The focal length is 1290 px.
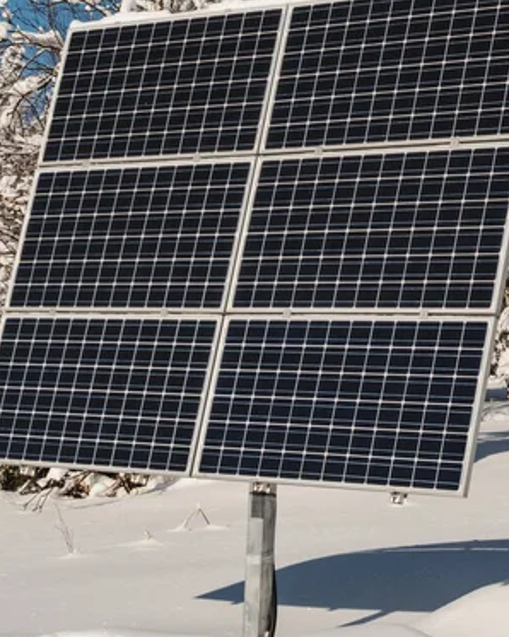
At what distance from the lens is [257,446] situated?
28.7ft

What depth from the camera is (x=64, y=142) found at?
10579 millimetres

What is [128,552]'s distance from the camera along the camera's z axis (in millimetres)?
14413

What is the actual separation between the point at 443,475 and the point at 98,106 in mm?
4411

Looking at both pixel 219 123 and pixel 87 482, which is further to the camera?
pixel 87 482

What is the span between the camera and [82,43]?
10961mm

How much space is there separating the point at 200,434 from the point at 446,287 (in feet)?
6.51

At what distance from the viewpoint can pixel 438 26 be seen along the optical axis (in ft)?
30.5

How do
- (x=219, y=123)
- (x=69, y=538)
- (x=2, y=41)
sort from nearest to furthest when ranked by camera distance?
1. (x=219, y=123)
2. (x=69, y=538)
3. (x=2, y=41)

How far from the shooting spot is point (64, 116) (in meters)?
10.7

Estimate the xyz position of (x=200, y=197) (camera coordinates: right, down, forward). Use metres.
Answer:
(-0.41, -0.92, 9.69)

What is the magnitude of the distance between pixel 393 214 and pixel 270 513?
92.0 inches

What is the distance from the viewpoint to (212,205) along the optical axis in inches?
379

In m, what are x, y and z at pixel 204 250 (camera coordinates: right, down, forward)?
(-0.37, -0.51, 9.52)

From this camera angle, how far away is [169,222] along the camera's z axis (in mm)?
9723

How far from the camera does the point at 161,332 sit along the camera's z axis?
9.41m

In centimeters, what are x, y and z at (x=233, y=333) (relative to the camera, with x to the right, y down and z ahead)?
(-15, 11, 919)

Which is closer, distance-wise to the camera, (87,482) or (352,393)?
(352,393)

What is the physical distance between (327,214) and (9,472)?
13.6 metres

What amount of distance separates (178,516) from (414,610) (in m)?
6.80

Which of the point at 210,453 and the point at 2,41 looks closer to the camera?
the point at 210,453

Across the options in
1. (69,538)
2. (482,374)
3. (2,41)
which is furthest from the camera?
(2,41)

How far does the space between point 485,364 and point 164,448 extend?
2.35 m
